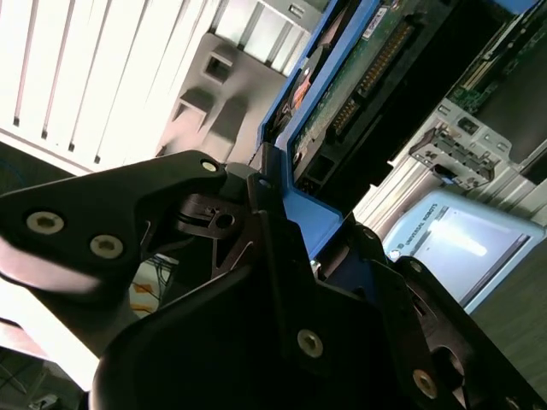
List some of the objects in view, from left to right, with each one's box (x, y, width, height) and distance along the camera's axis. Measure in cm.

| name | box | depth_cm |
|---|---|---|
| gray plastic part | [159, 33, 126, 130] | 38.0 |
| green circuit board | [292, 0, 126, 161] | 11.3 |
| tablet with light blue frame | [384, 190, 161, 123] | 53.9 |
| gray plastic part | [409, 98, 102, 92] | 34.8 |
| green circuit board | [449, 5, 98, 109] | 43.0 |

